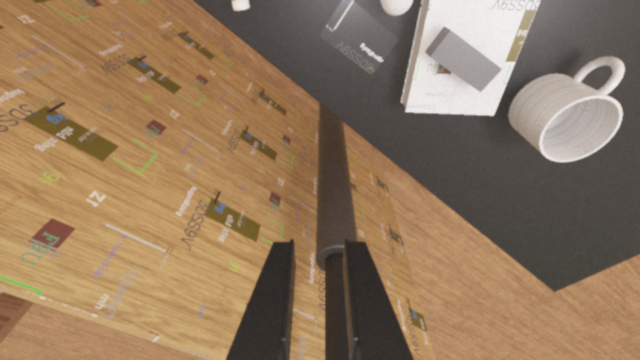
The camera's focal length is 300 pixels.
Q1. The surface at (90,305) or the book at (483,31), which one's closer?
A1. When the book at (483,31) and the surface at (90,305) are compared by distance to the camera, the closer is the book at (483,31).

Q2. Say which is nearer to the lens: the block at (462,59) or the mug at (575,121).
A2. The block at (462,59) and the mug at (575,121) differ in depth, and the closer of them is the block.

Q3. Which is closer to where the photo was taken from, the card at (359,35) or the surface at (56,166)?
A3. Of the two, the card at (359,35) and the surface at (56,166), the one nearest the camera is the card at (359,35).

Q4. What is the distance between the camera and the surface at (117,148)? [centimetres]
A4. The estimated depth of the surface at (117,148) from the camera is 59.2 centimeters.

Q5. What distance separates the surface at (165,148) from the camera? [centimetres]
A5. The surface at (165,148) lies at roughly 67.5 centimeters from the camera.

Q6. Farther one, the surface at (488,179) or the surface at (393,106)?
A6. Of the pair the surface at (488,179) and the surface at (393,106), the one farther out is the surface at (488,179).

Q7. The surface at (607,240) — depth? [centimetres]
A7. From the viewpoint of this photo, the surface at (607,240) is 60.0 centimeters away.

